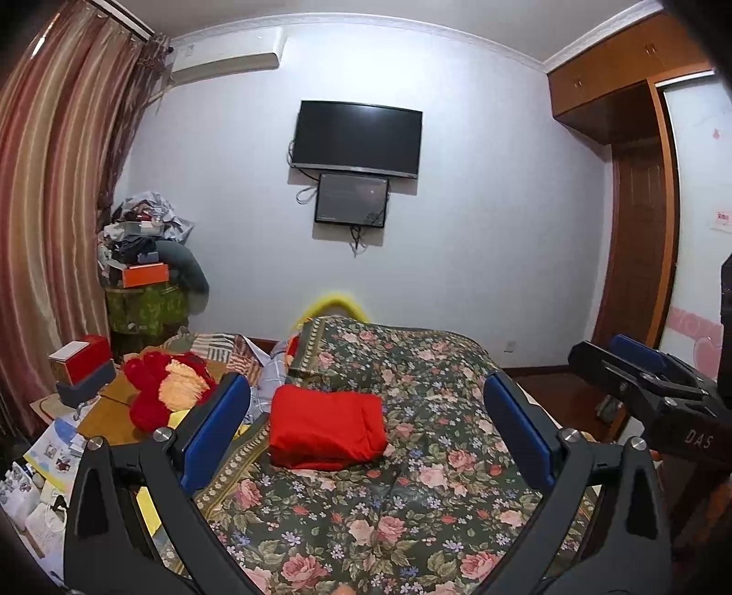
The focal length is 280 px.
Of the surface at (165, 409) and the surface at (276, 74), the camera is farther from the surface at (276, 74).
The camera sees the surface at (244, 200) at a depth of 5 ft.
The depth of the surface at (292, 300) is 6 ft.
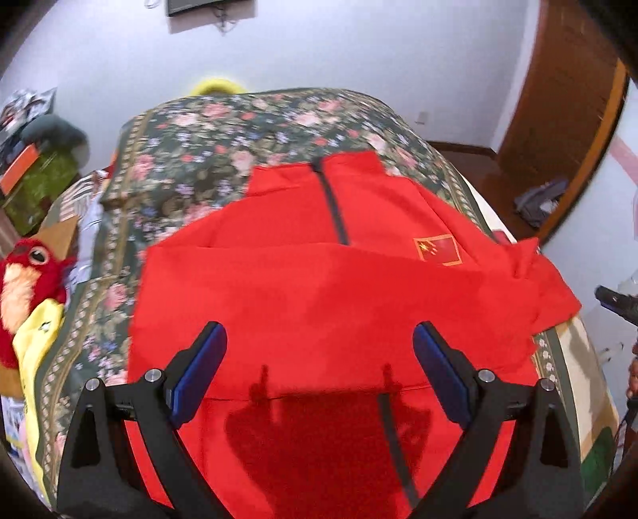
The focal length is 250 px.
Of the surface at (378, 381) and the surface at (516, 148), the camera is farther from the surface at (516, 148).
The camera sees the surface at (190, 72) at a depth of 3 ft.
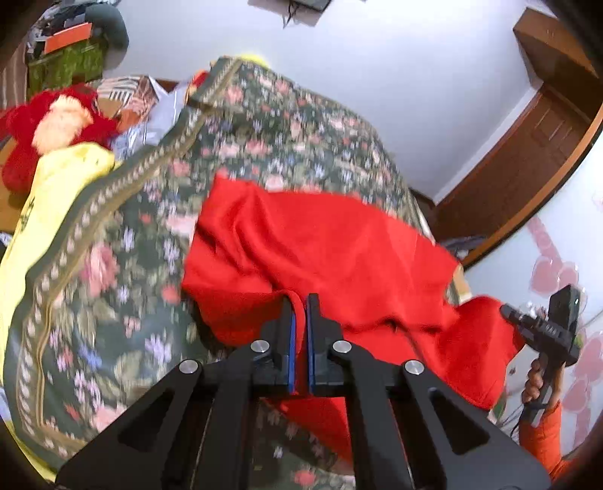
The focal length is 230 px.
Of the surface at (322, 116) and the surface at (405, 96), the camera is farther from the surface at (405, 96).
The camera sees the surface at (277, 98) at a depth of 2 ft.
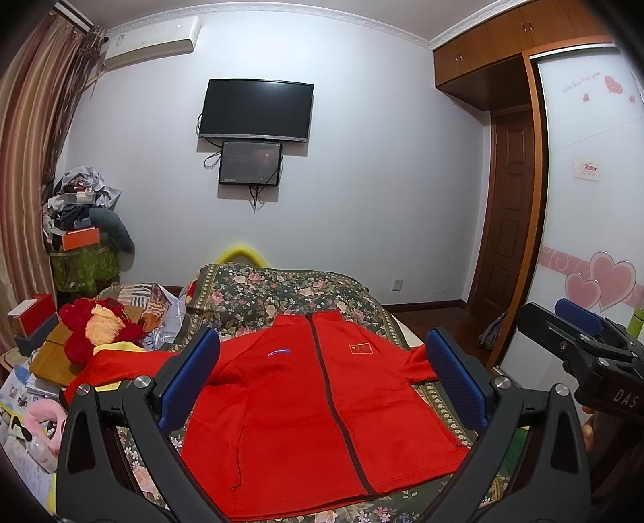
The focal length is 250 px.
Of the surface at (300, 388) and the surface at (351, 188), the camera is farther from the surface at (351, 188).
The camera sees the surface at (382, 60) at a depth of 5 ft.
